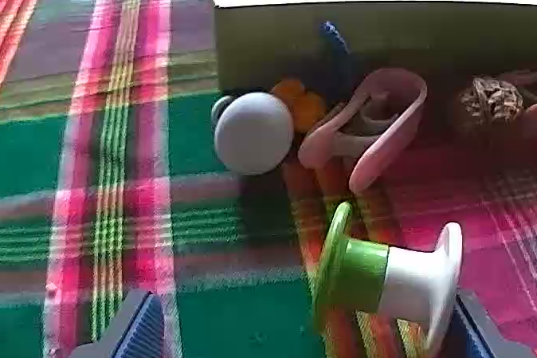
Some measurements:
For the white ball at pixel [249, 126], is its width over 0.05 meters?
Nope.
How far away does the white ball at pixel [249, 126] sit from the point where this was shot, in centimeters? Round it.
Approx. 15 centimeters.
